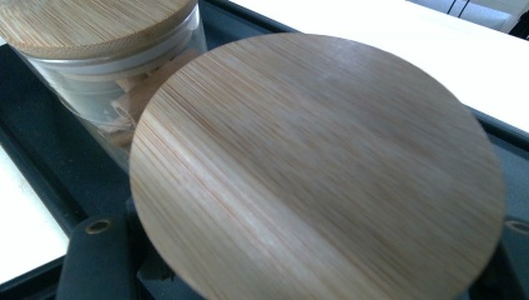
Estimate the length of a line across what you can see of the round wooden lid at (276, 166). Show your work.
Actual size: about 8.7 cm
Edge pixels: (131, 166), (498, 166)
Size in the image = 498 - 131 = 367 px
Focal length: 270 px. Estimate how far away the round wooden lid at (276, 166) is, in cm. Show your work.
Depth = focal length * actual size / size in the image = 270 * 8.7 / 367 = 6.4 cm
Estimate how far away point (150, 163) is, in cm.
6.6
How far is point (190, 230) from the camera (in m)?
0.057
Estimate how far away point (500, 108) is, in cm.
19.7
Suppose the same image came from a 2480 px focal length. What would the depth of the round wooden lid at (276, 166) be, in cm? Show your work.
Depth = focal length * actual size / size in the image = 2480 * 8.7 / 367 = 58.8 cm
